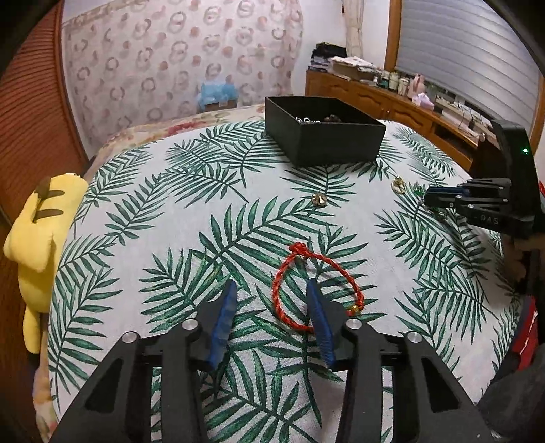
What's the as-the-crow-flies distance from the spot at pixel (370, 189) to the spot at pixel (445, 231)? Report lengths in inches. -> Just about 4.1 in.
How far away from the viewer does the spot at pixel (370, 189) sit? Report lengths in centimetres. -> 21.5 cm, roughly.
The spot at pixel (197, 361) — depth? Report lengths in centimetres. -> I'd say 6.0 cm.
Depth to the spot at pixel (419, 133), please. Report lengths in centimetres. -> Approximately 101.0 cm.
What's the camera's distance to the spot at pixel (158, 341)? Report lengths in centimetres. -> Roughly 6.3 cm from the viewpoint.
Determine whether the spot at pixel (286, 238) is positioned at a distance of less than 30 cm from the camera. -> Yes
